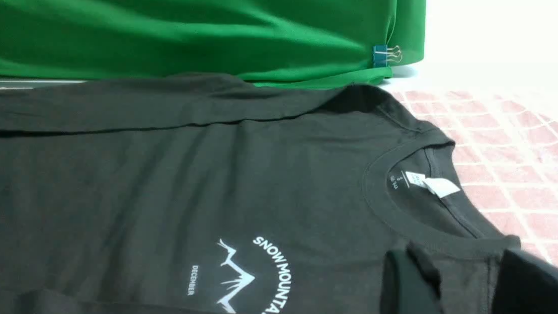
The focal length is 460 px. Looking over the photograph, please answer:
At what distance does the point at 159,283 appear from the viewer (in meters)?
0.342

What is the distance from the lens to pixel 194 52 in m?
0.669

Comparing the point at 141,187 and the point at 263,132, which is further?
the point at 263,132

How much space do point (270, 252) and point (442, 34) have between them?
2.185 ft

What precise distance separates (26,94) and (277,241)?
1.500 ft

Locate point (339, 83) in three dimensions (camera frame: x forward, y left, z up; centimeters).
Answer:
(66.0, -8.8, 10.7)

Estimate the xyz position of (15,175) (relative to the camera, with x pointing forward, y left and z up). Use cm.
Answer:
(47.2, 26.8, -1.9)

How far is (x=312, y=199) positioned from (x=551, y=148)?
0.907 ft

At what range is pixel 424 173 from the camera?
1.514 ft

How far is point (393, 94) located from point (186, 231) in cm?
37.1

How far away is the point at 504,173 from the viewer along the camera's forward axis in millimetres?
458

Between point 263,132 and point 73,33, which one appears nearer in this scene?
point 263,132

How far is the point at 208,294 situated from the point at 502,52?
2.210ft

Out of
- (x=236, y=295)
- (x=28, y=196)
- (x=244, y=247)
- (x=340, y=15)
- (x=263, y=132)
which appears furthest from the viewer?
(x=340, y=15)

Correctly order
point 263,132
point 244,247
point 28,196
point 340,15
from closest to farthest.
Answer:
point 244,247 < point 28,196 < point 263,132 < point 340,15

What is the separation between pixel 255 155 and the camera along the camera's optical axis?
1.631 ft

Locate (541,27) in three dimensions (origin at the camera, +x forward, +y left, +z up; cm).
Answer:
(89.4, -51.5, 25.3)

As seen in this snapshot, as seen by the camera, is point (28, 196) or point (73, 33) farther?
point (73, 33)

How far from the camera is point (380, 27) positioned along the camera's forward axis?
637 millimetres

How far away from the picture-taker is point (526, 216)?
40.1 cm

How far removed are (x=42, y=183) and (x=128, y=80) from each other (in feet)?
0.816

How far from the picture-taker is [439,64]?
0.729 m

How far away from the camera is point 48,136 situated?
1.780ft
